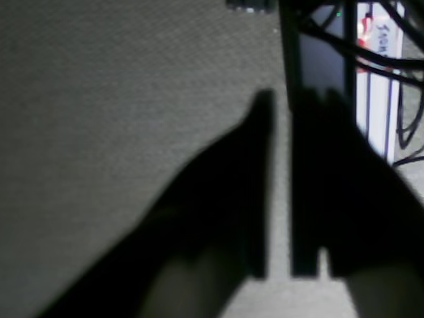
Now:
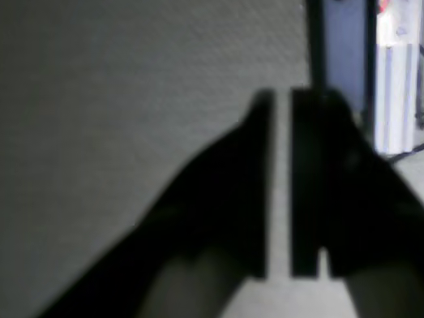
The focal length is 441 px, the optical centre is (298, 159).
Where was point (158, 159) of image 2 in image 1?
[136, 176]
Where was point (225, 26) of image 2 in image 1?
[196, 49]
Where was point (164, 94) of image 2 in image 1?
[137, 116]
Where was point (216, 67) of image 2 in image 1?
[188, 90]
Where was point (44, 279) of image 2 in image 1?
[33, 285]
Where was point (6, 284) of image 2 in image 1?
out of view
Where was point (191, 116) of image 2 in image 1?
[167, 136]
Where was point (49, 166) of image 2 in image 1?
[25, 186]
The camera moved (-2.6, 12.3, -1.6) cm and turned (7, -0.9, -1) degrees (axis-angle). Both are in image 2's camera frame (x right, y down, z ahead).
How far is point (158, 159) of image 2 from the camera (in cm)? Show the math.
In image 1: (136, 176)
Lens distortion: small
Without the rotation = (136, 176) rotated by (-7, 0.9, 1) degrees = (141, 227)
Shift in y = 227 - 159 = 68 px
Pixels from centre = 227 - 159 = 68 px
Depth = (focal length · move down - pixels from centre · move ahead) / shift = (441 · 12.3 - 68 · (-1.6)) / 68 = (5424.3 - (-108.8)) / 68 = 5533.1 / 68 = 81.4 cm
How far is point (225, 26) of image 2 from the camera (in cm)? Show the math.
In image 1: (196, 49)
Lens distortion: small
Without the rotation = (196, 49) rotated by (-7, 0.9, 1) degrees = (207, 103)
Shift in y = 103 - 26 = 77 px
Pixels from centre = 103 - 159 = -56 px
Depth = (focal length · move down - pixels from centre · move ahead) / shift = (441 · 12.3 - (-56) · (-1.6)) / 77 = (5424.3 - 89.6) / 77 = 5334.7 / 77 = 69.3 cm
